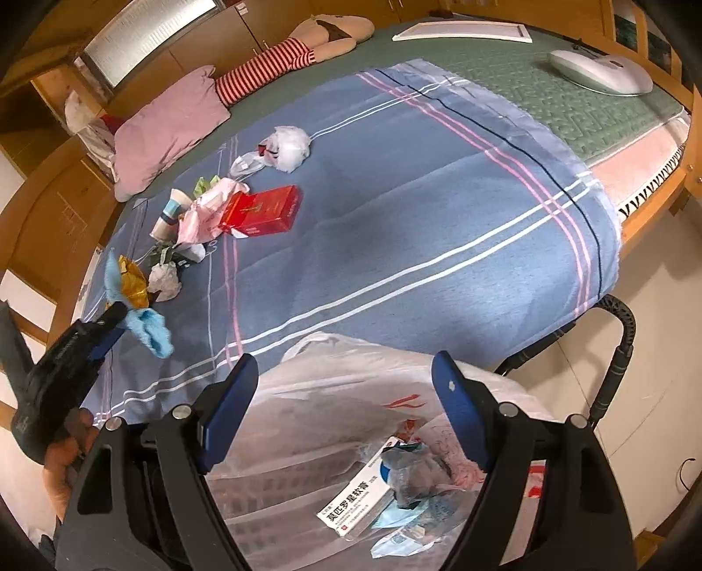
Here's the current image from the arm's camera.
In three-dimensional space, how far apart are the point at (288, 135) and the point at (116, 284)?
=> 28.8 cm.
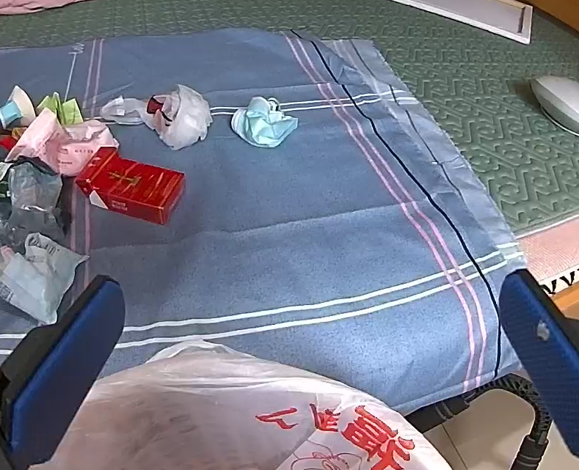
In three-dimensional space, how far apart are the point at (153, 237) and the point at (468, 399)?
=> 37.6 cm.
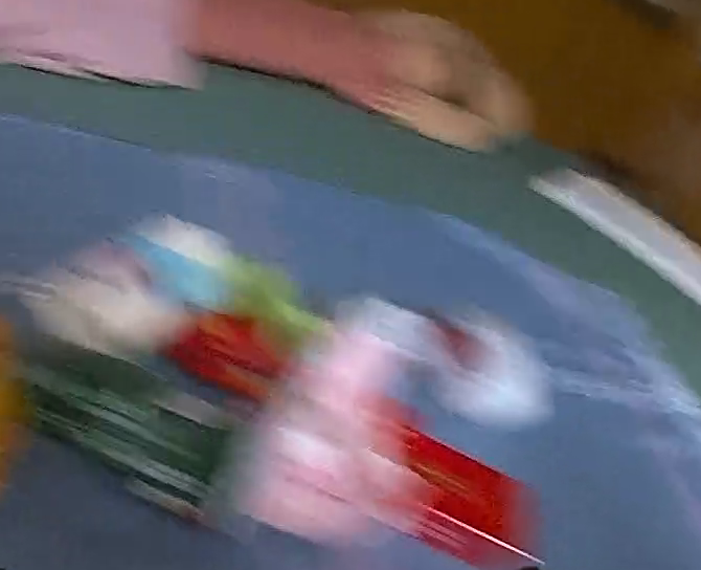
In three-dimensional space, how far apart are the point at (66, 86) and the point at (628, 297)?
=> 76.0 cm.
